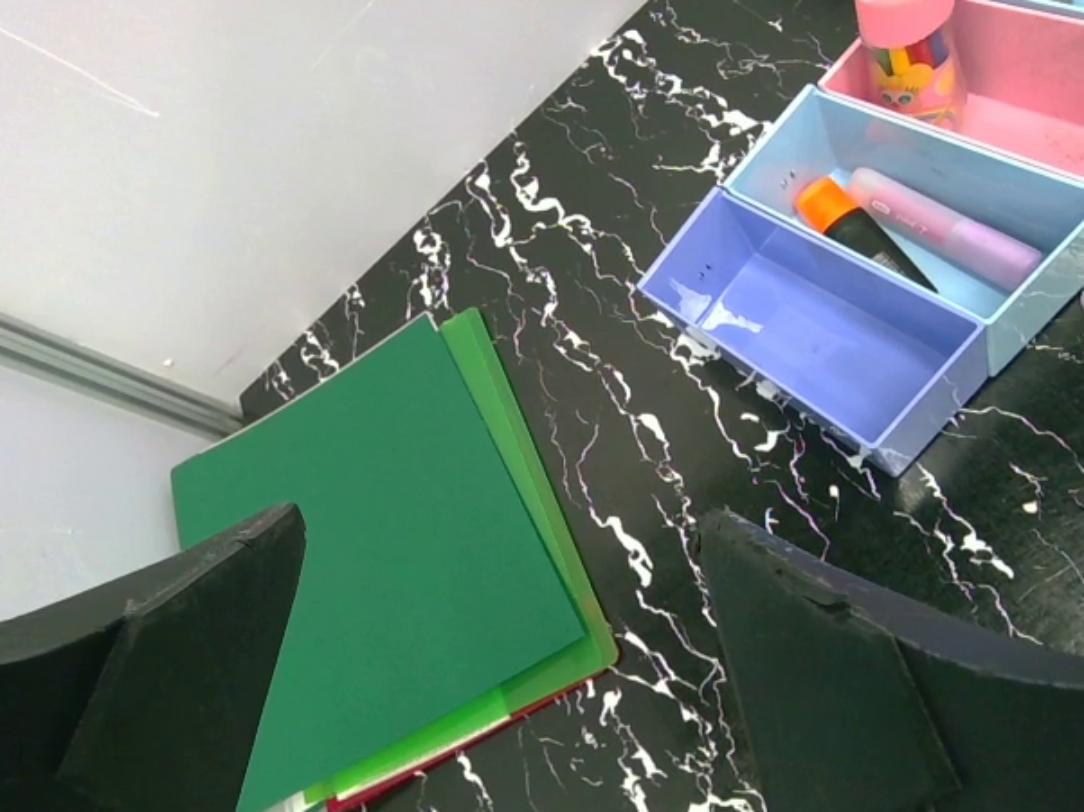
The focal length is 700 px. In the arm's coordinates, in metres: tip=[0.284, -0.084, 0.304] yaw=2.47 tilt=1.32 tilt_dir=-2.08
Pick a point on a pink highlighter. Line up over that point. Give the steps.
Pink highlighter: at (973, 245)
Spot straight below the gripper: (803, 652)
Gap right in the image: about 0.123 m
Gap up in the image: about 0.200 m
Image right, in the arm's axes = (cos(yaw), sin(yaw)) = (cos(2.47), sin(2.47)) = (-0.783, 0.622)
Image up, in the arm's axes = (-sin(yaw), cos(yaw)) = (-0.622, -0.783)
Move = gap right * image right + gap up * image up = 0.123 * (-0.783, 0.622) + 0.200 * (-0.622, -0.783) = (-0.221, -0.080) m
New position = tip + move = (0.284, -0.084) + (-0.221, -0.080) = (0.063, -0.164) m
Length of the move = sqrt((-0.221)^2 + (-0.080)^2) = 0.235 m
Lined up to begin with (within 0.02 m)? 0.235 >= 0.02, so no
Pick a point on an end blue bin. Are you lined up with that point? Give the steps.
End blue bin: at (865, 353)
Spot straight below the gripper: (803, 652)
Gap right in the image: about 0.060 m
Gap up in the image: about 0.163 m
Image right, in the arm's axes = (cos(yaw), sin(yaw)) = (cos(2.47), sin(2.47)) = (-0.783, 0.622)
Image up, in the arm's axes = (-sin(yaw), cos(yaw)) = (-0.622, -0.783)
Move = gap right * image right + gap up * image up = 0.060 * (-0.783, 0.622) + 0.163 * (-0.622, -0.783) = (-0.148, -0.090) m
New position = tip + move = (0.284, -0.084) + (-0.148, -0.090) = (0.136, -0.174) m
Length of the move = sqrt((-0.148)^2 + (-0.090)^2) = 0.173 m
Lined up (within 0.02 m)? 0.173 >= 0.02, so no
